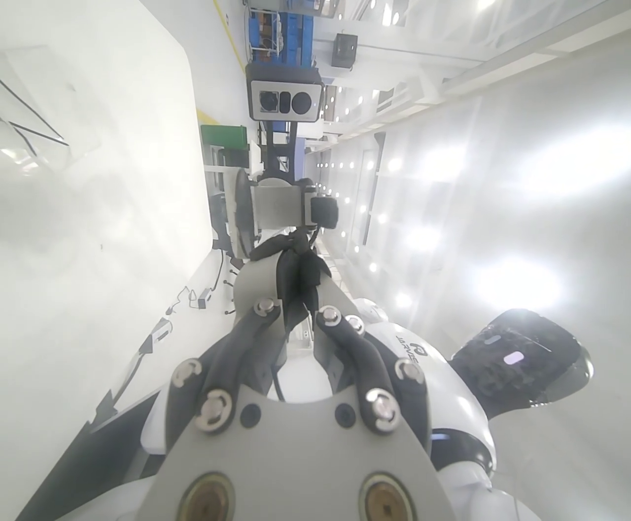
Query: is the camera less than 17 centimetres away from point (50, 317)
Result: No.
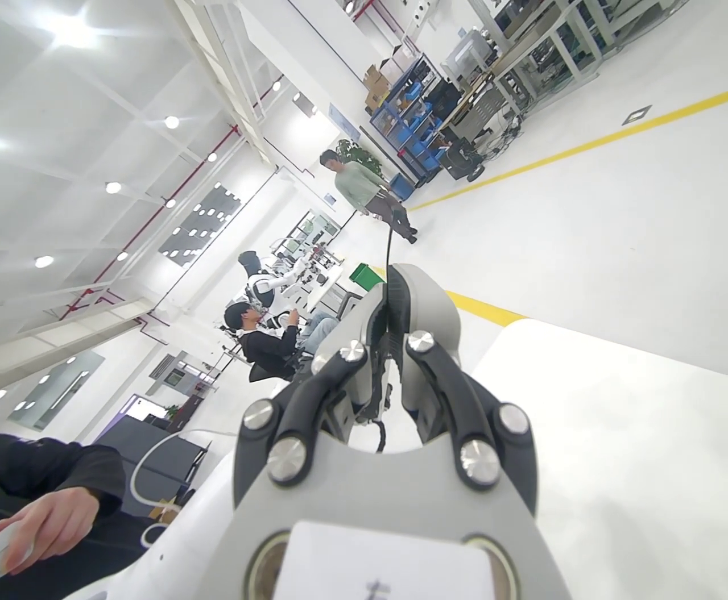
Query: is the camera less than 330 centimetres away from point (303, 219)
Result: No.
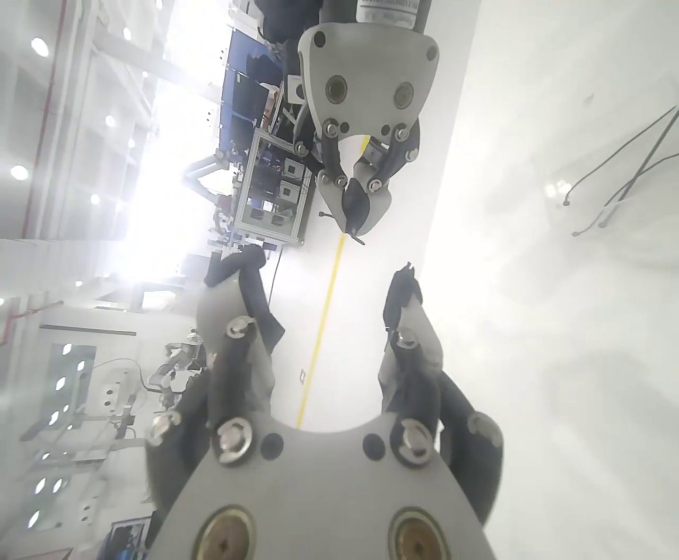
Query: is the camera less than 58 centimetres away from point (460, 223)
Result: Yes.
